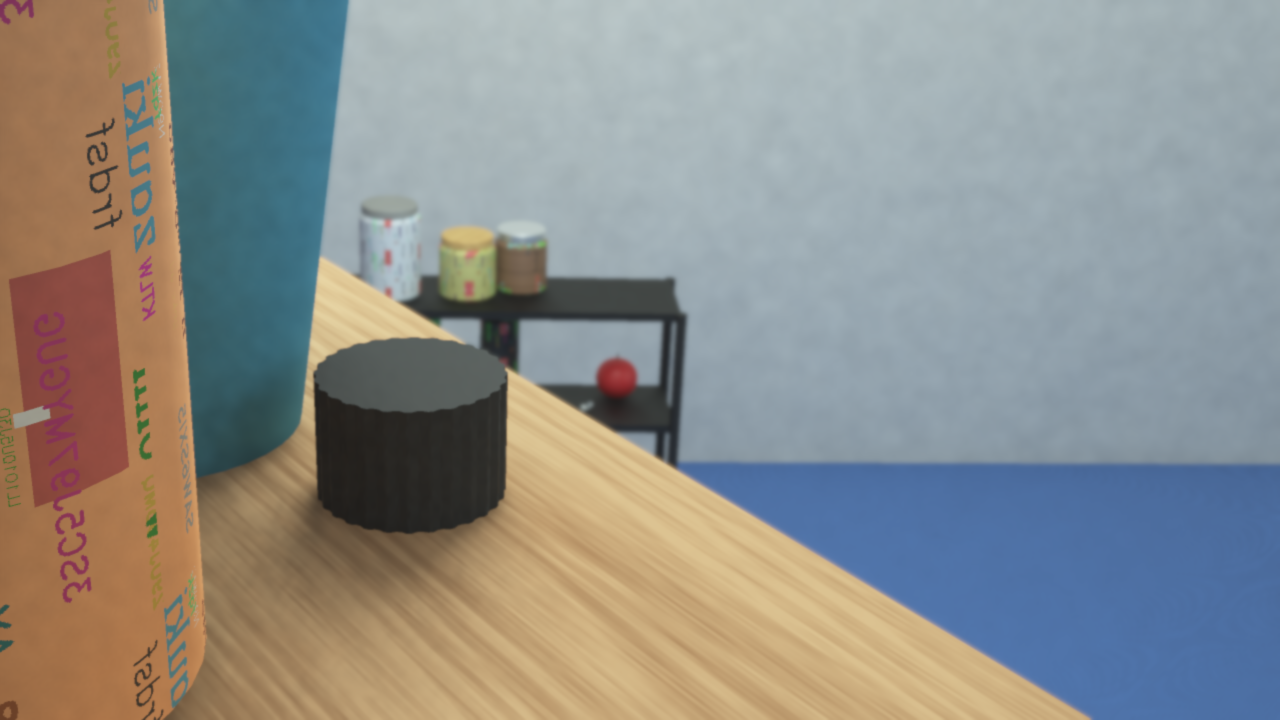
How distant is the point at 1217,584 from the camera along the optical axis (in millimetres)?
3126

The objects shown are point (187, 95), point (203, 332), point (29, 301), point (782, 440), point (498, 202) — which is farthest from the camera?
point (782, 440)

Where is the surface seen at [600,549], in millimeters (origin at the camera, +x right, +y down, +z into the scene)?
(-7, 35, 287)

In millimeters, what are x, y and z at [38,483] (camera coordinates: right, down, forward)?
(-75, 15, 192)

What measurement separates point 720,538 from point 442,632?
2.39 inches

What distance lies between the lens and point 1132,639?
291.7cm

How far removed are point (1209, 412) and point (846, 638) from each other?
3583mm

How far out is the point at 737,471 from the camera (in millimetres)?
3494

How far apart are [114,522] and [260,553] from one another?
7.7 cm

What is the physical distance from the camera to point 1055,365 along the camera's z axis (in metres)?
3.517

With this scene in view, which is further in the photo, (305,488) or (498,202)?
(498,202)

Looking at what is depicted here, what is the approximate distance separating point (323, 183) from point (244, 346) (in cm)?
3.6

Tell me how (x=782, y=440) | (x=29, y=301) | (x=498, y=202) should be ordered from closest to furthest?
(x=29, y=301) → (x=498, y=202) → (x=782, y=440)

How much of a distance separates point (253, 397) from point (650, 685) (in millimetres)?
108

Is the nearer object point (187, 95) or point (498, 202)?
point (187, 95)

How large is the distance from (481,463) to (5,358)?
0.389 ft

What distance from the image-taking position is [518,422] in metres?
0.337

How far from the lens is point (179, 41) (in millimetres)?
261

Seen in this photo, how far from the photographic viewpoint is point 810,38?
124.96 inches

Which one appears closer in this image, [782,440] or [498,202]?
[498,202]

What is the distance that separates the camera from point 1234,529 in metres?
3.352

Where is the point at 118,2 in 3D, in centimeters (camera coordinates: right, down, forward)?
(-6.3, -4.3, 18.6)

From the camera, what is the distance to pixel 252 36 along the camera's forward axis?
269 millimetres
